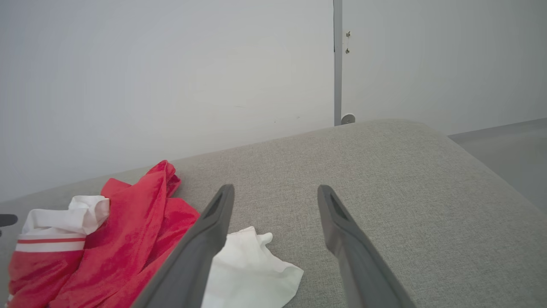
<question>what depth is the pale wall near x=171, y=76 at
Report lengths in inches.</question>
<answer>18.8 inches.</answer>
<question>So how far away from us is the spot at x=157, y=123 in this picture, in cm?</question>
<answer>52.7 centimetres.</answer>
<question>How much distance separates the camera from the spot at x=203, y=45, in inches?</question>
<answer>18.0 inches.</answer>
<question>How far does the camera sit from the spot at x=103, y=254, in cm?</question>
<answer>20.5 centimetres.</answer>
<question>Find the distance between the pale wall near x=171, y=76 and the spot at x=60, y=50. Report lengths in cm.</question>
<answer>22.6 centimetres.</answer>
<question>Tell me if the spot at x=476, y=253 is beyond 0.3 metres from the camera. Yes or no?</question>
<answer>No.</answer>
